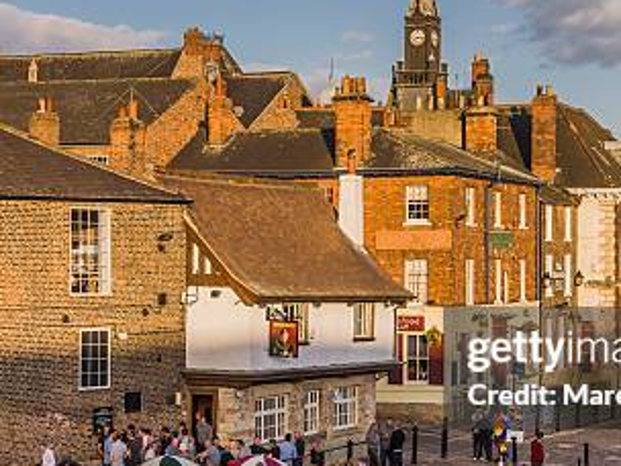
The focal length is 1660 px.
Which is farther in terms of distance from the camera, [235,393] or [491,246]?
[491,246]

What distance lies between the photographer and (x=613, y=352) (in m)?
74.3

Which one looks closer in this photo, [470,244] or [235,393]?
[235,393]

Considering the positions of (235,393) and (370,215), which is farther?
(370,215)

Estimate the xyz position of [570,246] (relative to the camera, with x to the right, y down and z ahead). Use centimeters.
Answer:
(1128, 58, 7187)

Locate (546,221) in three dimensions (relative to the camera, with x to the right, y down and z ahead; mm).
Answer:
(9734, -463, 68447)

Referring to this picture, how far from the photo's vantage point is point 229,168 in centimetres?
6316

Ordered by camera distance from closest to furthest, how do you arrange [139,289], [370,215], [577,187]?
[139,289], [370,215], [577,187]

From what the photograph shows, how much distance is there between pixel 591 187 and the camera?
72.4 metres

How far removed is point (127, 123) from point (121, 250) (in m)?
4.68

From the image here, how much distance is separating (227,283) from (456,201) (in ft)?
55.4

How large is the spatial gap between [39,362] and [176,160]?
90.1ft

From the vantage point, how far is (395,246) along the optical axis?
2346 inches

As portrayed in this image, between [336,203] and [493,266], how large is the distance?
6.96 metres

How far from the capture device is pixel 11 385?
39.2 m

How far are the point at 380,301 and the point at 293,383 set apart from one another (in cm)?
546

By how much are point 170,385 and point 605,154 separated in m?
39.4

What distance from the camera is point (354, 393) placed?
48.3 meters

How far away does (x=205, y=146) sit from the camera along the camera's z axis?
66048 mm

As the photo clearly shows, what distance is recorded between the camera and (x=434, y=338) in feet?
195

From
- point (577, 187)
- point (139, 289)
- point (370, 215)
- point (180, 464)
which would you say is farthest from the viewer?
point (577, 187)

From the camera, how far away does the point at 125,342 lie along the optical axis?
4222cm

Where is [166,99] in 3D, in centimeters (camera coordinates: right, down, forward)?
(-635, -590, 7332)
